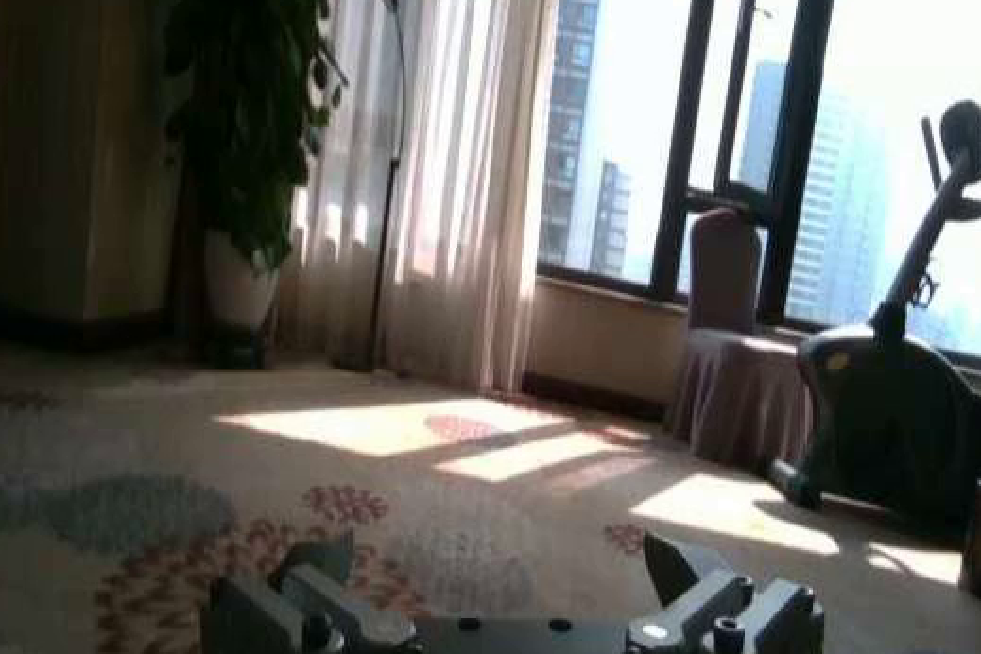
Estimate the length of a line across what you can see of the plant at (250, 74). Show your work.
Real size ≈ 58.9 cm
Endpoints: (194, 78), (339, 69)
Apparent size = √((339 - 194)² + (78 - 69)²) = 145 px
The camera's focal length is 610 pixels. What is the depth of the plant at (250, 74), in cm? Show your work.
Depth = focal length × real size / apparent size = 610 × 58.9 / 145 = 247.8 cm
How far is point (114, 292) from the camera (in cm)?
251.4
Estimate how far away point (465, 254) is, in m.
3.12
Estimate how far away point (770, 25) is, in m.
3.24
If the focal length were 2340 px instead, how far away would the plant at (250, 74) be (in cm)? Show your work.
Depth = focal length × real size / apparent size = 2340 × 58.9 / 145 = 950.5 cm
